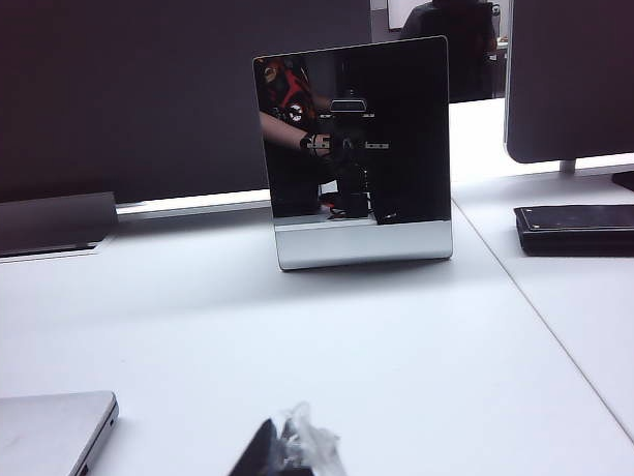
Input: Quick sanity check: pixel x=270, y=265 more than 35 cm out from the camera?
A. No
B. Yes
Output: B
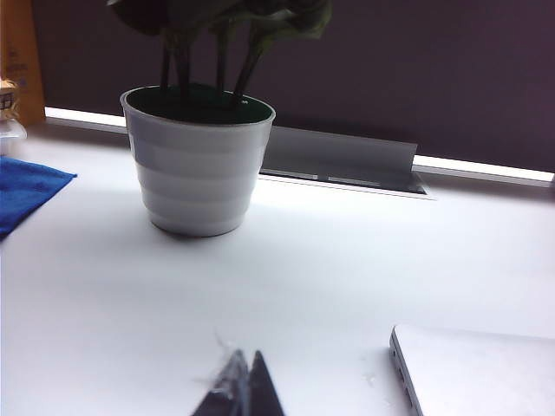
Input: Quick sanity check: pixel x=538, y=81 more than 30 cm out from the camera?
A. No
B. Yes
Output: B
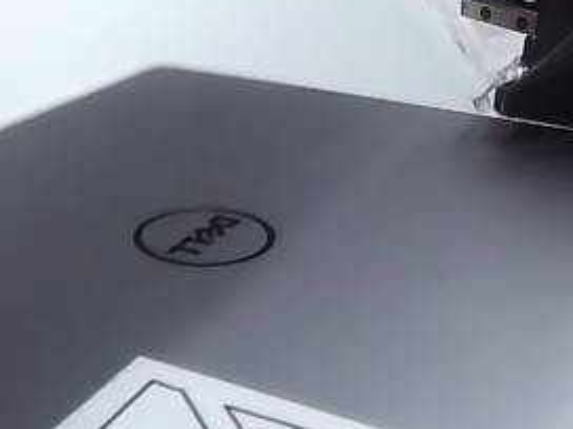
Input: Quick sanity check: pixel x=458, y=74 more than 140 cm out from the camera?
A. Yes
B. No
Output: B
